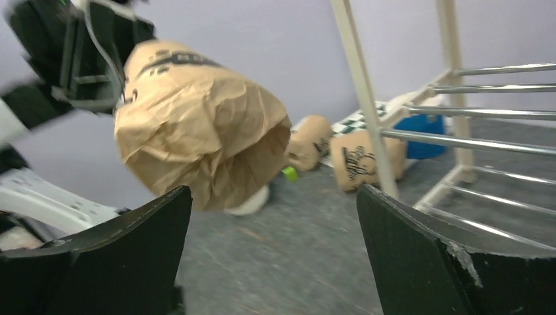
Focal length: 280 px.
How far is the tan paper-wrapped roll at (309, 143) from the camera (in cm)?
69.5
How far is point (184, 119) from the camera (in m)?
0.141
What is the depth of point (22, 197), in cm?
45.4
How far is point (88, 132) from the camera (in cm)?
70.5
